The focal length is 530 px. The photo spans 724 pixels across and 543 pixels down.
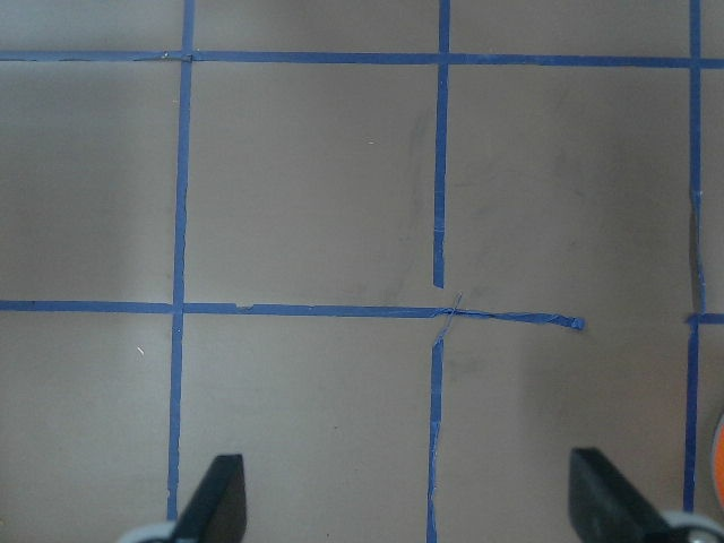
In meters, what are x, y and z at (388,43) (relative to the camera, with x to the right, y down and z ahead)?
(0.023, -0.216, 0.494)

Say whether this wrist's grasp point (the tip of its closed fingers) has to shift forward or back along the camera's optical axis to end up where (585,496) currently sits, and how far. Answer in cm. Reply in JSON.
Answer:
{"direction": "back", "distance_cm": 2.6}

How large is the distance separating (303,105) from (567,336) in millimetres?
328

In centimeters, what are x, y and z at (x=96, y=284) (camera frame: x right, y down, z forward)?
(-25.2, 1.0, 49.6)

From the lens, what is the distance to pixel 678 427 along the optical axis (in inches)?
19.17

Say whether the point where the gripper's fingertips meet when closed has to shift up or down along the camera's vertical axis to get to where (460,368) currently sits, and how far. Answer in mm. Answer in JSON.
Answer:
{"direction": "down", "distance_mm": 31}

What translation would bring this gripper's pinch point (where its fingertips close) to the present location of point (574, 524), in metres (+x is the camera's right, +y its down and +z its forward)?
(0.045, 0.011, -0.017)

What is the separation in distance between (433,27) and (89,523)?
0.57 m

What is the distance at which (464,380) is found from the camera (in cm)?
49.0

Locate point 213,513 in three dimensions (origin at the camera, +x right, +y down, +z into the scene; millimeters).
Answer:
(-33, 53, 116)

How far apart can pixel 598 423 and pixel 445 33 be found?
39.3 centimetres

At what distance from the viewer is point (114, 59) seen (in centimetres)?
49.7

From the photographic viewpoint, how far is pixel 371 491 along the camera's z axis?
491mm

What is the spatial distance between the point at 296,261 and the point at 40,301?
247 millimetres

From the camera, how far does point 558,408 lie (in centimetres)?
48.9

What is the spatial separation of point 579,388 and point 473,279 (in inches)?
5.56

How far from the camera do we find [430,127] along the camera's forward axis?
1.616 ft

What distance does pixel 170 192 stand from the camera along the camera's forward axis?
495 millimetres

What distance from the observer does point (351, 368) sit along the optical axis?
49.2 cm

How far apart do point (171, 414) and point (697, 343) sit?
1.628 feet

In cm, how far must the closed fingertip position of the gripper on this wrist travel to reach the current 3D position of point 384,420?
34.0

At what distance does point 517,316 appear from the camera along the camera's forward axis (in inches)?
19.30
